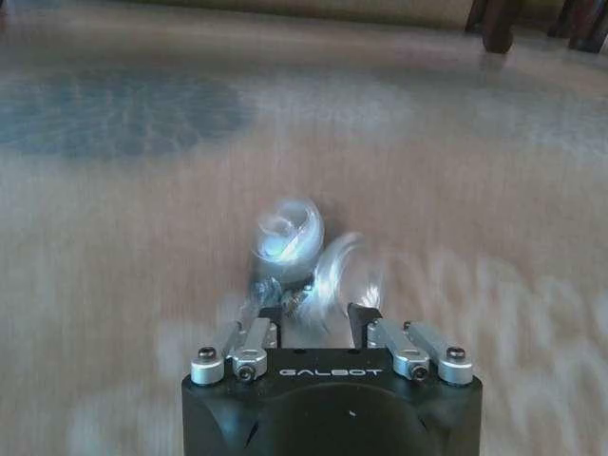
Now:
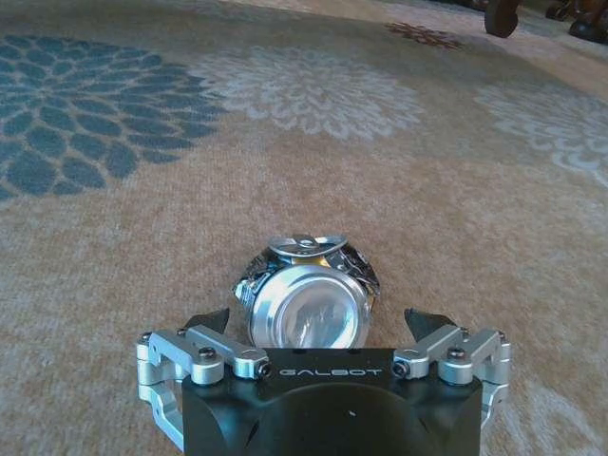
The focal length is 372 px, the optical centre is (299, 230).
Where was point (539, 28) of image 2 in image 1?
[539, 44]
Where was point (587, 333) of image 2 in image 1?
[529, 231]
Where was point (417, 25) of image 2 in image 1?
[420, 47]
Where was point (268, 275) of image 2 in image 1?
moved
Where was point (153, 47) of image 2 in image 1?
[202, 71]
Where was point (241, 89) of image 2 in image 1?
[270, 95]
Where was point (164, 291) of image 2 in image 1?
[224, 201]
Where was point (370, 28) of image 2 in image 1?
[376, 52]
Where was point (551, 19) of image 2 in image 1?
[552, 37]
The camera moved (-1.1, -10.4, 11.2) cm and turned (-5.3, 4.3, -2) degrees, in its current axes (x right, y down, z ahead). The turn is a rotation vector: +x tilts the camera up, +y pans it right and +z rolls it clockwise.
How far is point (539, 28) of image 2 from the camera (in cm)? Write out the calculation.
In image 1: (539, 44)
Lens distortion: small
Corrected for the turn = (539, 44) rotated by (5.3, -4.3, 2) degrees = (519, 17)
Shift in x = 519 - 539 = -20 px
Pixels from centre = 519 - 299 = 220 px
Depth = (focal length · move right - pixels from centre · move ahead) / shift = (372 · (-1.1) - 220 · 11.2) / (-20) = (-409.2 - 2464) / (-20) = -2873.2 / (-20) = 143.7 cm
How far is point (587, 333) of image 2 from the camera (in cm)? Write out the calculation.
In image 1: (529, 231)
Lens distortion: small
Corrected for the turn = (529, 231) rotated by (5.3, -4.3, 2) degrees = (493, 204)
Shift in y = 204 - 333 = -129 px
Pixels from centre = 204 - 230 = -26 px
Depth = (focal length · move down - pixels from centre · move ahead) / shift = (372 · (-10.4) - (-26) · 11.2) / (-129) = (-3868.8 - (-291.2)) / (-129) = -3577.6 / (-129) = 27.7 cm
